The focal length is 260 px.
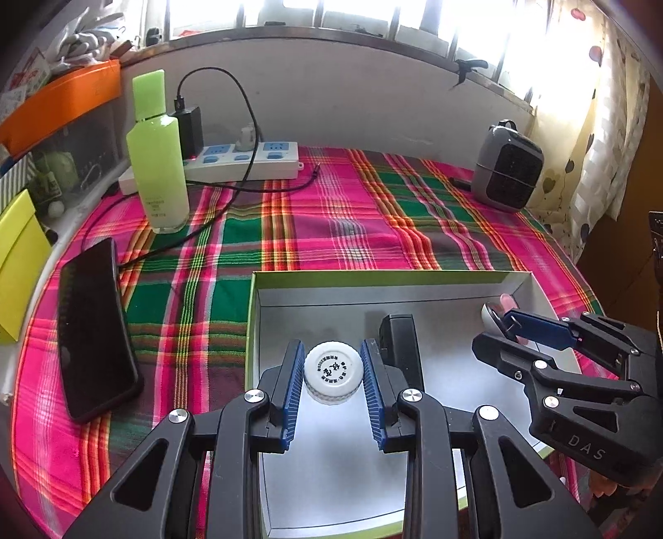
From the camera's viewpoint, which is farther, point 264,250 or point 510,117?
point 510,117

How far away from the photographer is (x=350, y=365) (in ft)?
0.35

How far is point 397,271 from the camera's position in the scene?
0.16m

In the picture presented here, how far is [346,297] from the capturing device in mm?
173

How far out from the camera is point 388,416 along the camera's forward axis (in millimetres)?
73

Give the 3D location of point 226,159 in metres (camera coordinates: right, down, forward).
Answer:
(-0.128, -0.150, 0.269)

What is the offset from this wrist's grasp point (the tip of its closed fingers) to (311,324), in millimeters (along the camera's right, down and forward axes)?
(-13, -6, 36)

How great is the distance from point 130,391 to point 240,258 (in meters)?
0.13

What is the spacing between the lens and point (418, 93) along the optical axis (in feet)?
1.28

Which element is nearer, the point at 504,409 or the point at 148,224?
the point at 504,409

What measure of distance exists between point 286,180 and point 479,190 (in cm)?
28.4

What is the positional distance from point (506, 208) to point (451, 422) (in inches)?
15.66

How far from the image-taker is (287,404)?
3.04 inches

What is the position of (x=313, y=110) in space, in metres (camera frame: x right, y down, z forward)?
(-0.034, -0.318, 0.398)

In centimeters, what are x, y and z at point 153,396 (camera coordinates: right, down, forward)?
(-11.0, 7.1, 11.8)

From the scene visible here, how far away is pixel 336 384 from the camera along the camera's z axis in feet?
0.34

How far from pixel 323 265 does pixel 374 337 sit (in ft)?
0.24

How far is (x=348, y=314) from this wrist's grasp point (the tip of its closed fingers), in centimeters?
4.8

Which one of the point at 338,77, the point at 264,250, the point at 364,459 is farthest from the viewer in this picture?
the point at 338,77

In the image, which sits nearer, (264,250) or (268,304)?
(268,304)

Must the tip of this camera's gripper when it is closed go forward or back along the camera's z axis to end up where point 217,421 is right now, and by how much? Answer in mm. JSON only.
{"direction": "back", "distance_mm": 63}

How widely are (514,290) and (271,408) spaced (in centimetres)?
23.8

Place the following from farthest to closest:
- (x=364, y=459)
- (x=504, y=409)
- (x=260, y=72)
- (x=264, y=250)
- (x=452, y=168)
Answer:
(x=452, y=168) → (x=260, y=72) → (x=264, y=250) → (x=504, y=409) → (x=364, y=459)

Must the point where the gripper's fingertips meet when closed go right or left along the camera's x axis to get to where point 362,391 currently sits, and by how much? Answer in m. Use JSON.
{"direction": "right", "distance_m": 0.019}

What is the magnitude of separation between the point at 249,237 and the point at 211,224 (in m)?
0.05

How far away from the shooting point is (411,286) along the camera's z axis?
174 mm

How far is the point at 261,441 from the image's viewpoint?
6.6 cm
